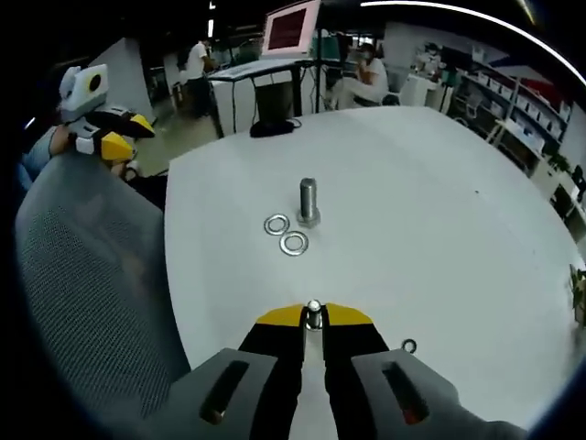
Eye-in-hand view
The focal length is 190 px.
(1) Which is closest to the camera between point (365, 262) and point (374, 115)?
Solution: Point (365, 262).
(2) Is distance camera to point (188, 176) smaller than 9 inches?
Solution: No.
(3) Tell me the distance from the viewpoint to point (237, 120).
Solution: 69.3 inches.
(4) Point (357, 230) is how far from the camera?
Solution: 10.2 inches.
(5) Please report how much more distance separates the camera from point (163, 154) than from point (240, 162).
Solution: 65.8 inches.
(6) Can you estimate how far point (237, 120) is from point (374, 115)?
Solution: 65.9 inches.
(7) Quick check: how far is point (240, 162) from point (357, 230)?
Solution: 10.7 inches.
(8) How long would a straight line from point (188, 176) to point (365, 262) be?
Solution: 15.0 inches.
